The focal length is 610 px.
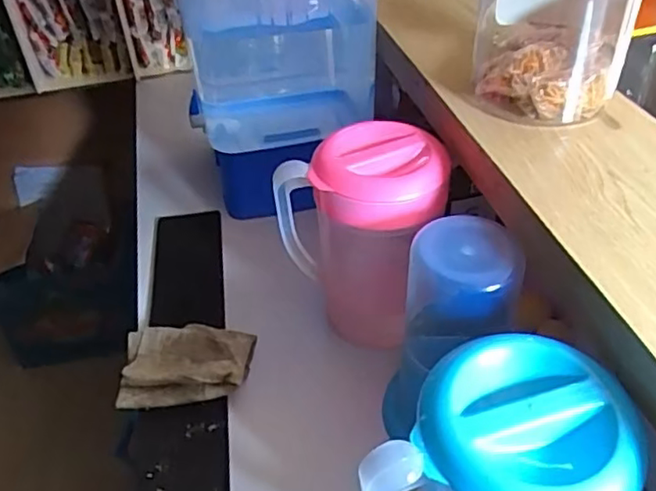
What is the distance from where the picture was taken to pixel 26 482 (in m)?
1.738

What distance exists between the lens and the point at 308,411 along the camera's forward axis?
0.723 meters

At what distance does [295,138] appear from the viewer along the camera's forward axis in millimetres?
933

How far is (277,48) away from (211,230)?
56.3cm

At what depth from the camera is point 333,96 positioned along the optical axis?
1046 mm

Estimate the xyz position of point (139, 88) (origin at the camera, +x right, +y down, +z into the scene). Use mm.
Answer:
(-428, -360, 1397)

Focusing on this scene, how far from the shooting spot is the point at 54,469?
1.765 metres

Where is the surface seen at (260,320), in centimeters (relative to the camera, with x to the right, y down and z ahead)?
(-8.9, 10.0, 83.0)

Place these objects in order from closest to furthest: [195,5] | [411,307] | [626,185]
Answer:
1. [626,185]
2. [411,307]
3. [195,5]

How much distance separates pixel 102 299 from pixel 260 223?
810 mm

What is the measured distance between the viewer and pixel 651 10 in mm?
2113

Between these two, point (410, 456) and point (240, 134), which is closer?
point (410, 456)

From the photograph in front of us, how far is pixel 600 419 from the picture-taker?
412mm

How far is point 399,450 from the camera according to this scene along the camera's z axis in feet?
1.345

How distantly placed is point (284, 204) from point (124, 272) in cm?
109.3

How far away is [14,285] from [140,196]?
75.5 centimetres

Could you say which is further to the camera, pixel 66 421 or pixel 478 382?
pixel 66 421

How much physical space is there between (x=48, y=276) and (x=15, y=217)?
7.79 inches

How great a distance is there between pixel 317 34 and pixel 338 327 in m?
0.726

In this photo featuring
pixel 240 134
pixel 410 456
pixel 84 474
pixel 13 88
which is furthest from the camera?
pixel 84 474

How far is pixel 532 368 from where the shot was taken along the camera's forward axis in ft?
1.475

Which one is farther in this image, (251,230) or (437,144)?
(251,230)

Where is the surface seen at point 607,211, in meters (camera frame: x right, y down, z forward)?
(0.242, -0.029, 0.512)
